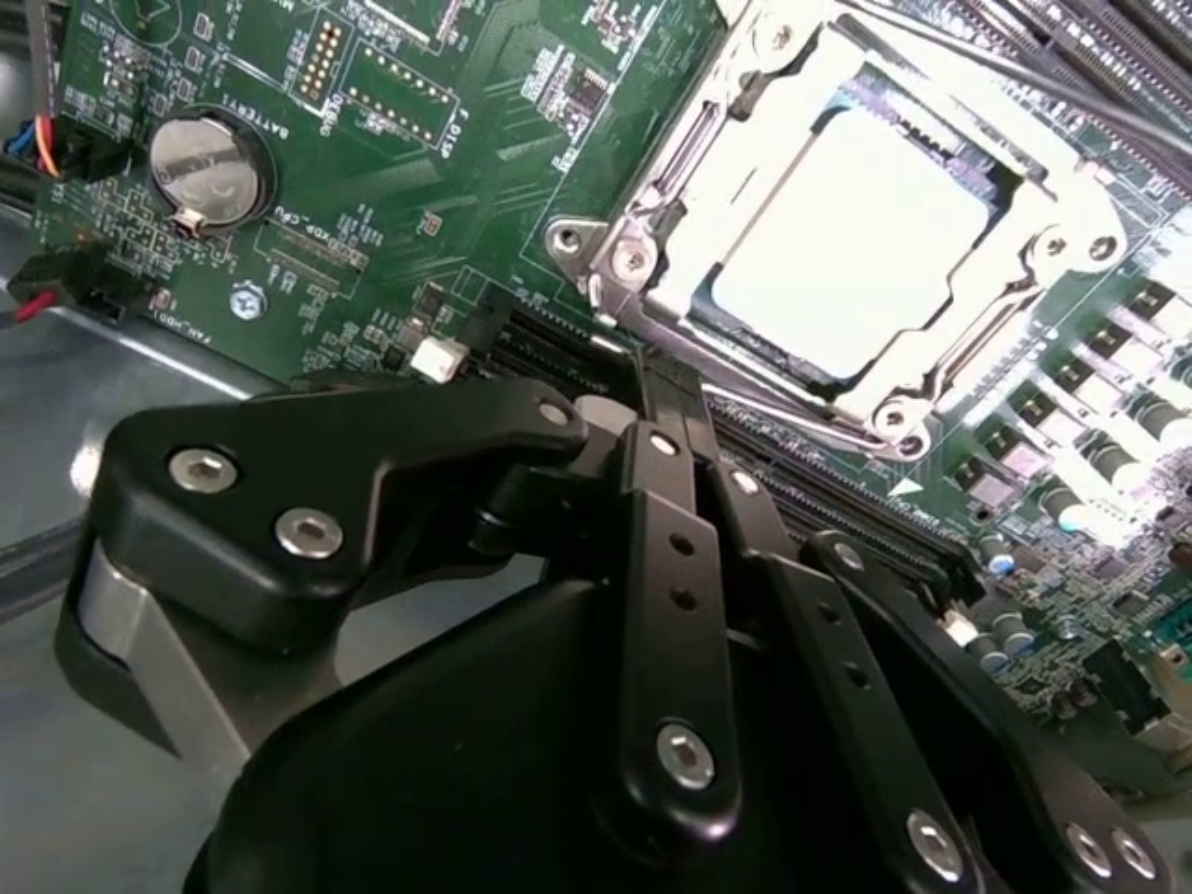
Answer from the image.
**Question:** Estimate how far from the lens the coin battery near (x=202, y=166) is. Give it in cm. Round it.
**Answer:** 14 centimeters

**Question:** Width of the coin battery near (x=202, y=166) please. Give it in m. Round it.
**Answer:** 0.02 meters

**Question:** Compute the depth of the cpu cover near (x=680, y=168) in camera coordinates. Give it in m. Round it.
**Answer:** 0.14 meters

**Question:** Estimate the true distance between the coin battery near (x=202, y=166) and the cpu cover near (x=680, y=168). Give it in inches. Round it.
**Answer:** 4 inches

